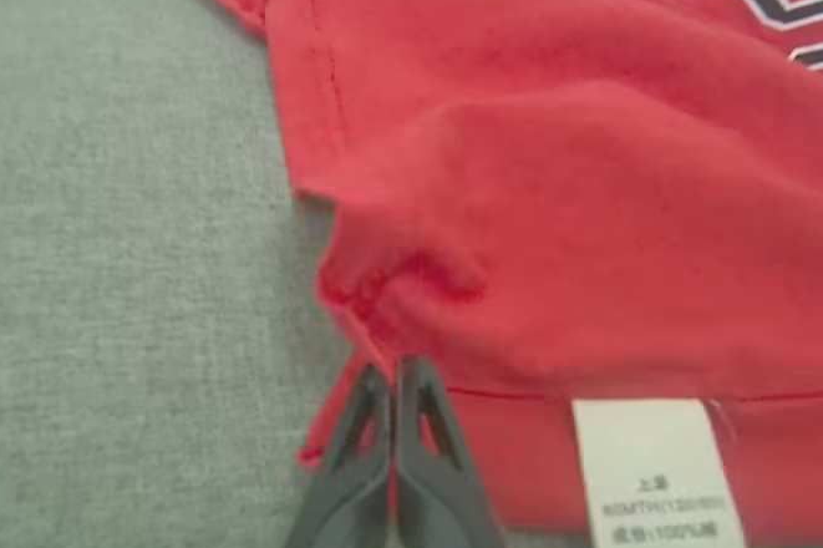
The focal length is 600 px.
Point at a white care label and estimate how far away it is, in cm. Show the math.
Location: (664, 514)
Endpoints: (587, 495), (723, 475)
Size in pixels = √((723 − 587)² + (495 − 475)²) = 137 px
Real size ≈ 2.6 cm
Depth = focal length × real size ÷ size in pixels = 600 × 2.6 ÷ 137 = 11.4 cm
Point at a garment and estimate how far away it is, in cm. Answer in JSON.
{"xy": [768, 184], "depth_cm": 14.0}
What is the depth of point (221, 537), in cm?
9.8
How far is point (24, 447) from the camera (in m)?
0.098
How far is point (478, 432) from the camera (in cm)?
11.5
